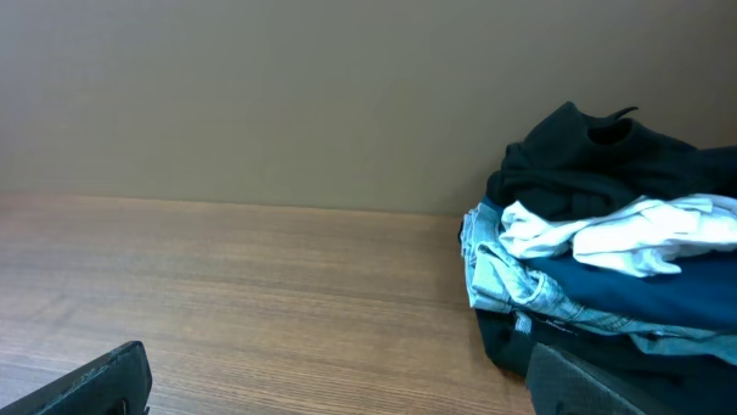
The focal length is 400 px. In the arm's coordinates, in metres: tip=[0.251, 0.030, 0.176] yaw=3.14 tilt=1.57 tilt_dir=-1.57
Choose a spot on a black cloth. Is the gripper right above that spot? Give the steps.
Black cloth: at (590, 162)
Where the gripper would land: below the image
Error right in the image: about 0.217 m
Error up in the image: about 0.271 m
Image right, in the arm's axes = (cos(yaw), sin(yaw)) = (cos(3.14), sin(3.14)) = (-1.000, 0.002)
Image up, in the arm's axes = (-sin(yaw), cos(yaw)) = (-0.002, -1.000)
Move = error right * image right + error up * image up = 0.217 * (-1.000, 0.002) + 0.271 * (-0.002, -1.000) = (-0.218, -0.271) m
Target = tip + move = (0.251, 0.030) + (-0.218, -0.271) = (0.033, -0.241) m
Distance to move = sqrt((-0.218)^2 + (-0.271)^2) = 0.348 m
Lined up (within 0.02 m)? 0.348 >= 0.02, so no
